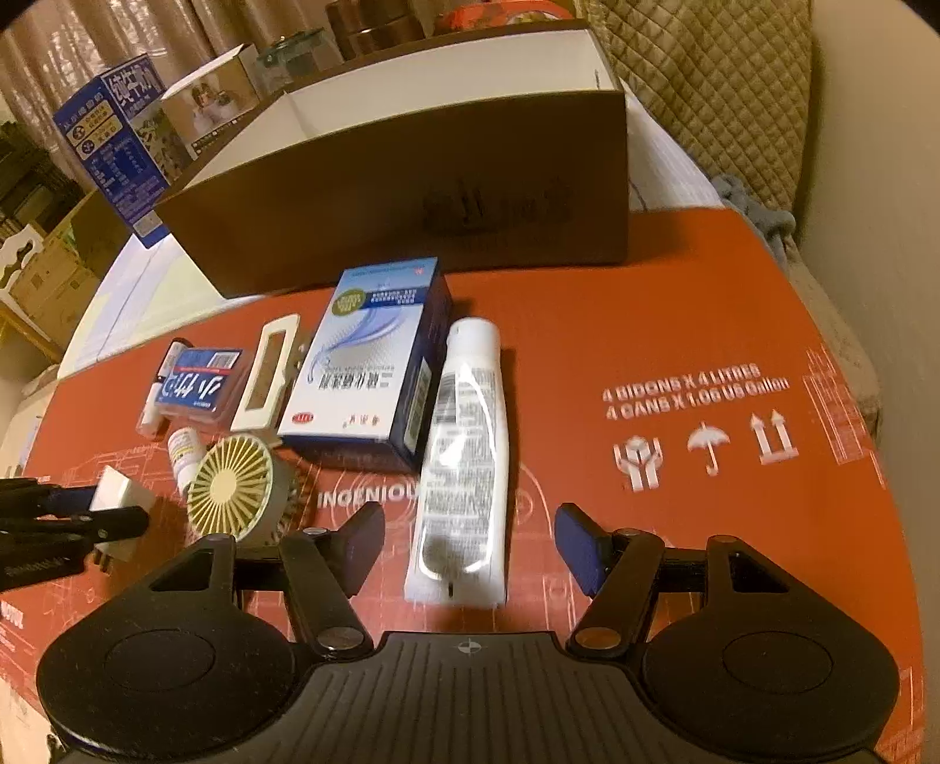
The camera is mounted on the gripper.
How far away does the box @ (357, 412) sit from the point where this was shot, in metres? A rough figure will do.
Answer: 0.20 metres
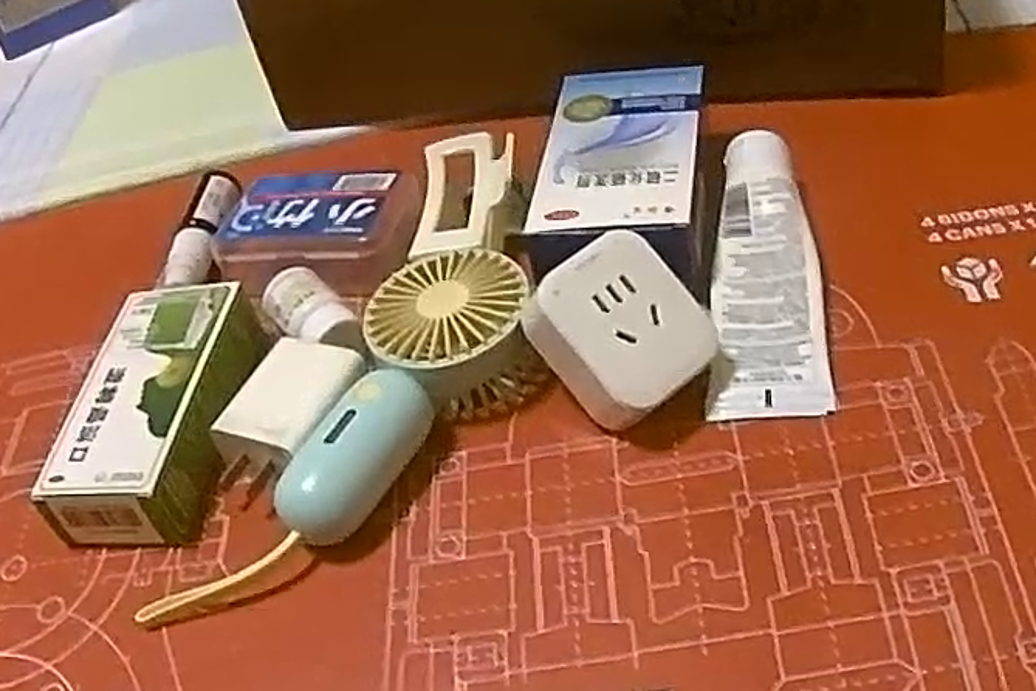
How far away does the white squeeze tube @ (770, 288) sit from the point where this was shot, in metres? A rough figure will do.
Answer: 0.43 metres
